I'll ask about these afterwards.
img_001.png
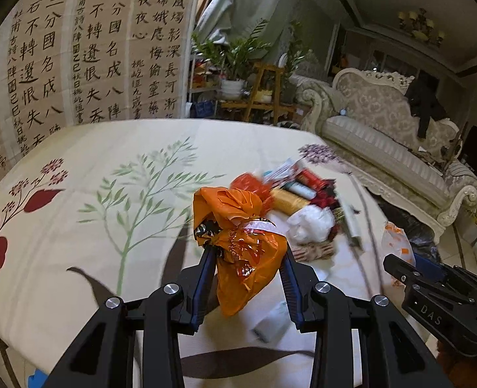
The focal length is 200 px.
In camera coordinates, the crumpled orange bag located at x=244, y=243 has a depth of 0.110 m.
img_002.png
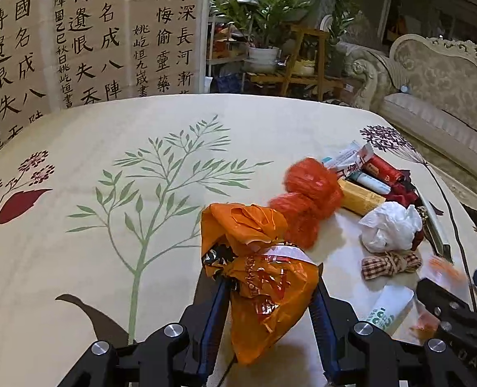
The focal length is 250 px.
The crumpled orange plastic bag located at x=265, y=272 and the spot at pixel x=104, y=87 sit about 0.933 m from each other.
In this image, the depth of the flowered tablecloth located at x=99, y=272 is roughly 0.157 m.
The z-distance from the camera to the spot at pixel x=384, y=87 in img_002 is 1.329 m.
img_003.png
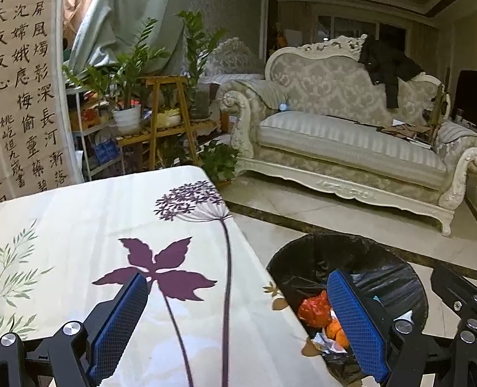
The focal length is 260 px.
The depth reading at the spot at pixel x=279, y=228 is 1.367 m.
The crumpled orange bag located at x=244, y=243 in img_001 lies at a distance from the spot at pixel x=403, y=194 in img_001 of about 1.717 m.
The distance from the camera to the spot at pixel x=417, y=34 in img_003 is 3.506 m.
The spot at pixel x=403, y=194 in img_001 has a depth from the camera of 1.219 m.
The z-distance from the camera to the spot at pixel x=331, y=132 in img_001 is 1.457 m.
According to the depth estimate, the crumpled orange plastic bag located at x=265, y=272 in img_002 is 0.107 m from the camera.
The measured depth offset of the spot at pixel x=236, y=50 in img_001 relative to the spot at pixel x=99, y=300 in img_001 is 0.881 m.
